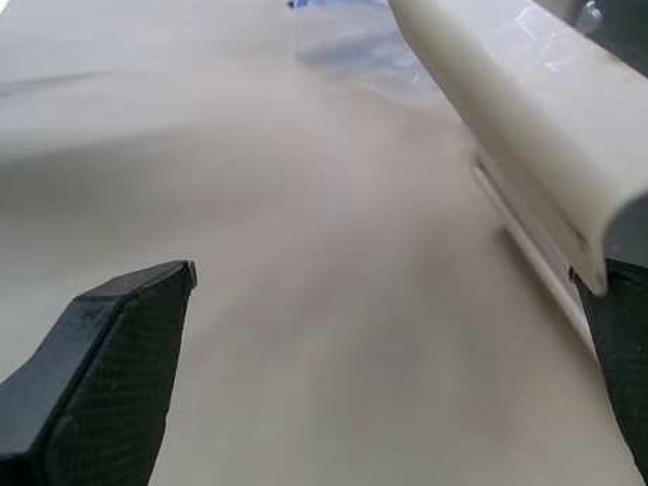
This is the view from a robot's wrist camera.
From the look of it, pixel (x=622, y=293) is 0.08 m from the camera.
In camera coordinates, pixel (x=604, y=140) has a depth of 0.08 m.
In this image, the depth of pixel (x=638, y=292) is roughly 0.08 m.
The depth at pixel (x=118, y=367) is 0.07 m.
